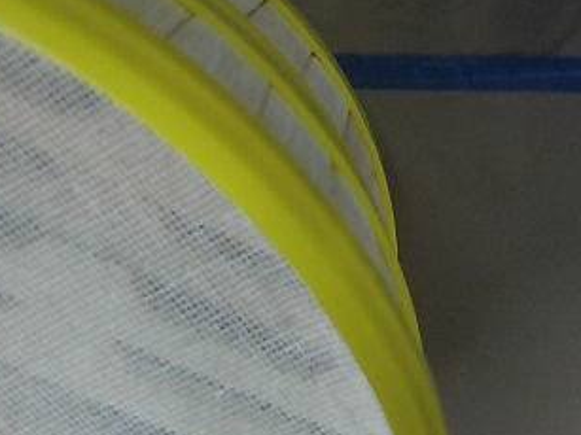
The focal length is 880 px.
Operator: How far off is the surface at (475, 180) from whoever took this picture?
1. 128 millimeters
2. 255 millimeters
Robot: 2. 255 millimeters
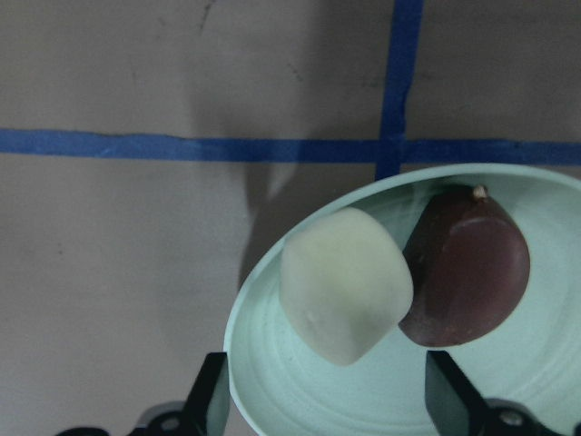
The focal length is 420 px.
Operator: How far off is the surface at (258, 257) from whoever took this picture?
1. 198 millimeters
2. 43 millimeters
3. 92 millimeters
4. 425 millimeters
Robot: 1. 198 millimeters
